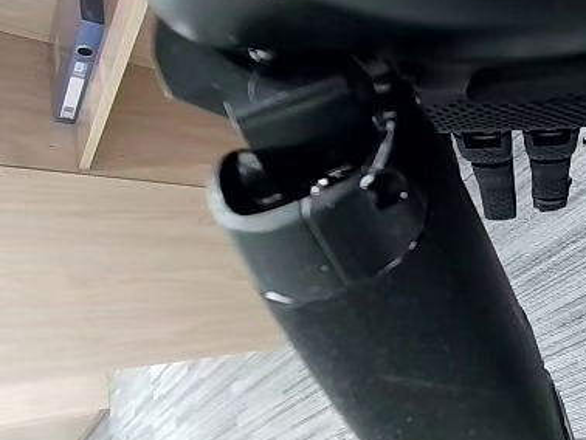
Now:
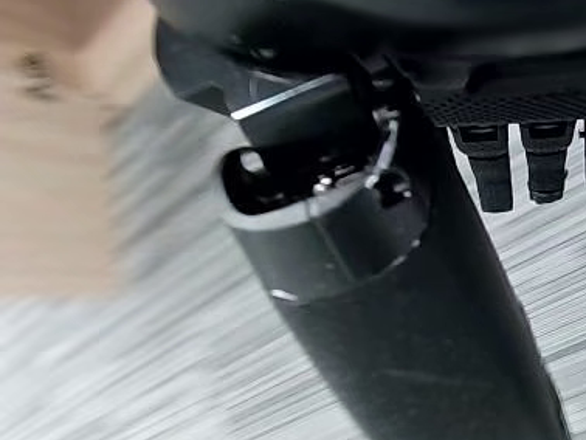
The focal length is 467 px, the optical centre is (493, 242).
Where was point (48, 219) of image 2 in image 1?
[233, 295]
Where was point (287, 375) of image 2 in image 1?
hidden
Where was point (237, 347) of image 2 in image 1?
hidden
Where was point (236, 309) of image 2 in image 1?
hidden
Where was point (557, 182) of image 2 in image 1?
on the gripper
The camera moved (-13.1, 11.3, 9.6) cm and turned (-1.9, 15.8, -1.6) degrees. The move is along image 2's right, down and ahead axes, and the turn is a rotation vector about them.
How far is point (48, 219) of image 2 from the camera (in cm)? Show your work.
Match in image 1: (233, 295)
Lens distortion: small
Without the rotation = (233, 295) rotated by (1.9, -15.8, 1.6) degrees = (27, 279)
Disparity in y = 279 − 219 = 60 px
Pixels from centre = 279 − 242 = 37 px
Depth = (focal length × move down − pixels from centre × move ahead) ÷ disparity = (467 × 11.3 − 37 × 9.6) ÷ 60 = (5277.1 − 355.2) ÷ 60 = 4921.9 ÷ 60 = 82.0 cm
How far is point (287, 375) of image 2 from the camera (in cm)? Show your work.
Match in image 1: hidden, so can't triangulate
Depth ≈ 82.2 cm
